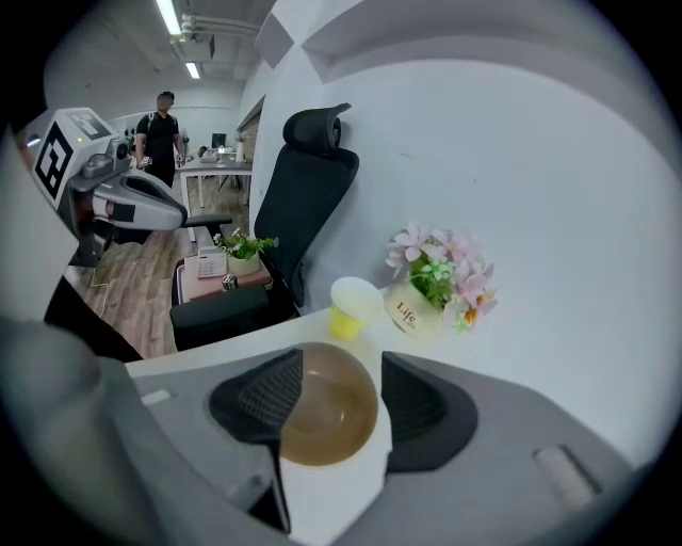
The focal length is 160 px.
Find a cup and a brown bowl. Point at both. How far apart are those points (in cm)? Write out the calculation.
Cup: at (356, 299), depth ≈ 20.8 cm
Brown bowl: at (333, 419), depth ≈ 14.2 cm
Difference across the image ≈ 13.2 cm
Depth difference = 20.8 − 14.2 = 6.6 cm
Total distance = √(difference across the image² + depth difference²) = √(13.2² + 6.6²) = 14.8 cm
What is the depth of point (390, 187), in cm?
37.4
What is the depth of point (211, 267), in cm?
52.0
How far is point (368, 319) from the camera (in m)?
0.188
